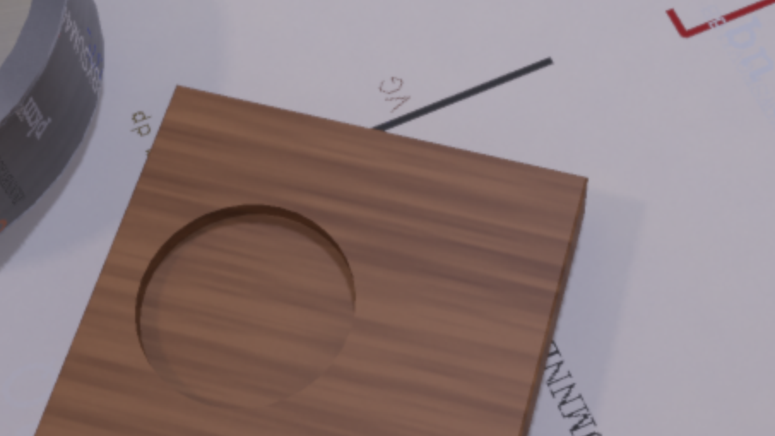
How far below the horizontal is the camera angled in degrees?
approximately 64°

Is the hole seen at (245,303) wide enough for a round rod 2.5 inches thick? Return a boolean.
false

